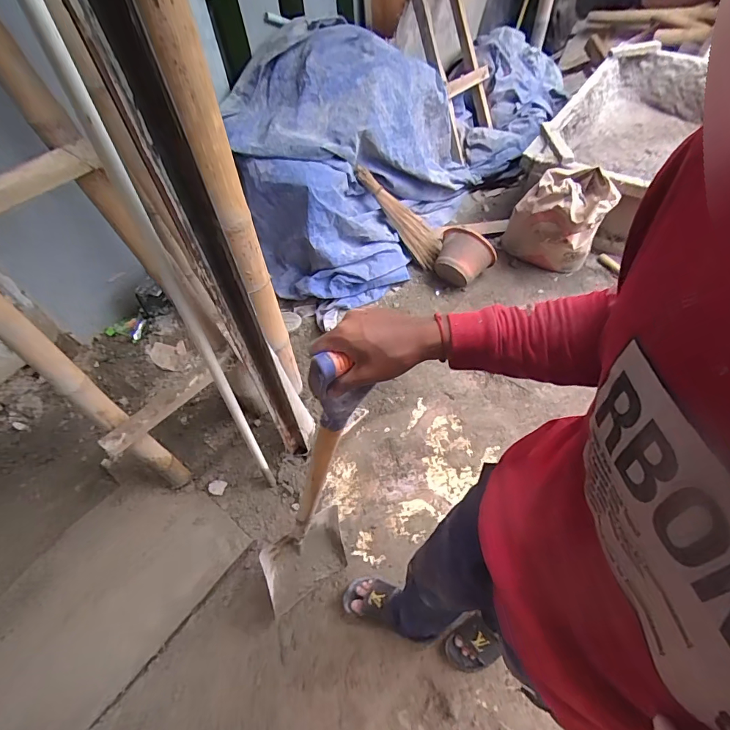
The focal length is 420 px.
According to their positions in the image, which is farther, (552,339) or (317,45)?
(317,45)

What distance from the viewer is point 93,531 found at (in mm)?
1274

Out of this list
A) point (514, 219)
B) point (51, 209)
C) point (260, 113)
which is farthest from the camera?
point (514, 219)

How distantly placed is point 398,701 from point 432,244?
60.26 inches

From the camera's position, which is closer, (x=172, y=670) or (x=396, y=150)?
(x=172, y=670)

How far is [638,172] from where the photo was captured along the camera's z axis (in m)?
1.925

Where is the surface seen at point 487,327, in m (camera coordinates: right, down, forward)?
(0.127, -0.039, 0.437)

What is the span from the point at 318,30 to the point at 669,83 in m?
1.588

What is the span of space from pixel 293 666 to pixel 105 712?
1.529 feet

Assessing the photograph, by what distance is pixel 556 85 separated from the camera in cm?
216.1

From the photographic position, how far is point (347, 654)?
1080mm

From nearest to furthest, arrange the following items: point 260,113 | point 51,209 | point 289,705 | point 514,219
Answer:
point 289,705 → point 51,209 → point 260,113 → point 514,219

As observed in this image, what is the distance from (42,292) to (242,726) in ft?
4.646

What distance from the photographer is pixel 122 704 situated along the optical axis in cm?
105.2

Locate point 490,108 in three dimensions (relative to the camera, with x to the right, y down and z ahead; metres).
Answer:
(0.572, -1.163, 1.910)

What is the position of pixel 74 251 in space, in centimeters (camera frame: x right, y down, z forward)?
(-94.8, -36.9, 137.7)

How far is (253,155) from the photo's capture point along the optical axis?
1.390 metres

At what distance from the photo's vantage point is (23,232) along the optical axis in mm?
1226

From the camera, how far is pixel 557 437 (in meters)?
0.458

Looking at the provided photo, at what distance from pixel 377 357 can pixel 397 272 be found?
1278 millimetres

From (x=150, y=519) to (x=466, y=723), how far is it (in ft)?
3.382

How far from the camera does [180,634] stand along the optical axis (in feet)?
3.733
